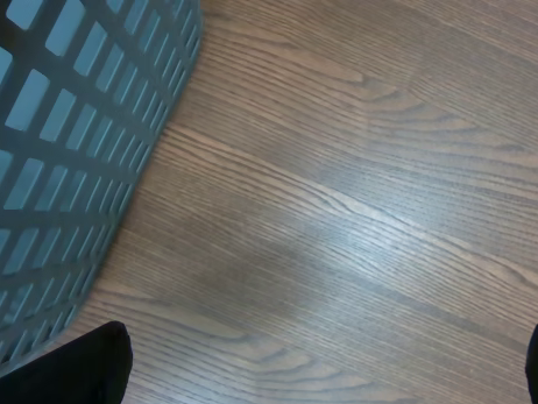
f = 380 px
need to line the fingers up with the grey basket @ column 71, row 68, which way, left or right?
Left, I think.
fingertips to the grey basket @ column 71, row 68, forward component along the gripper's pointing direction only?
The grey basket @ column 71, row 68: 4.6in.
